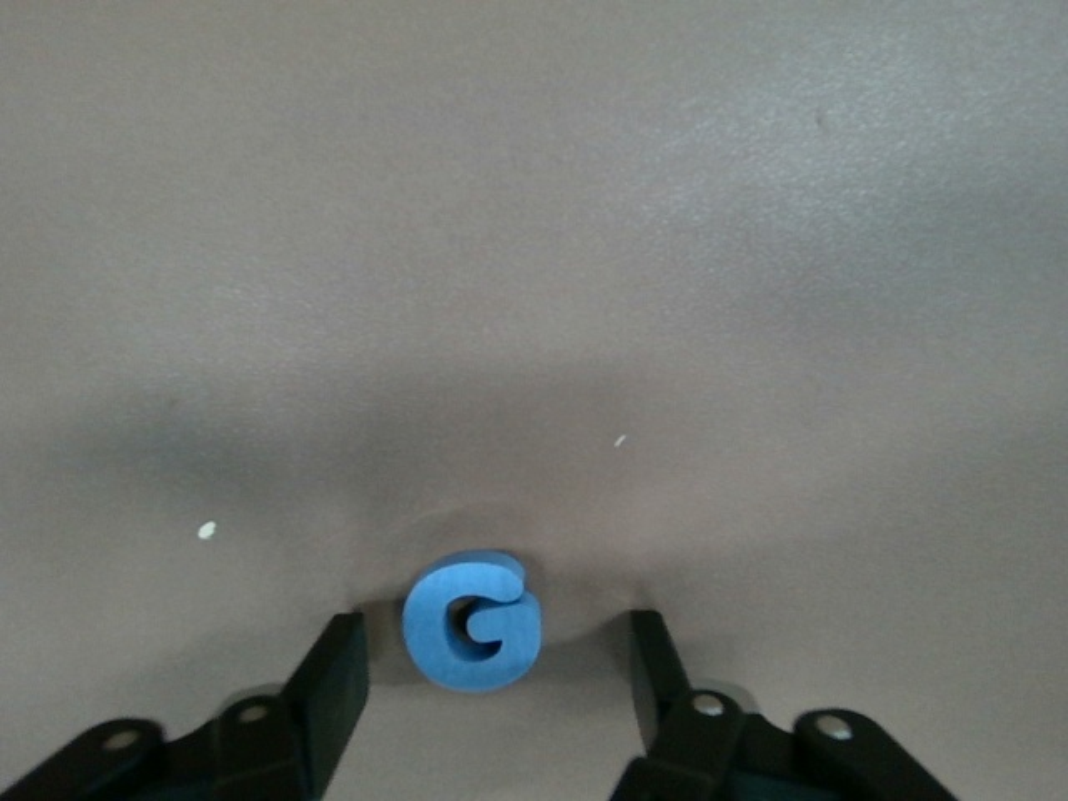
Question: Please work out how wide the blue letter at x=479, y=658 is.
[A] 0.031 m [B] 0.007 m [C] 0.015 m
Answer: A

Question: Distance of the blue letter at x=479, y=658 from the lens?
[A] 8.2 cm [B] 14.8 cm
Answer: B

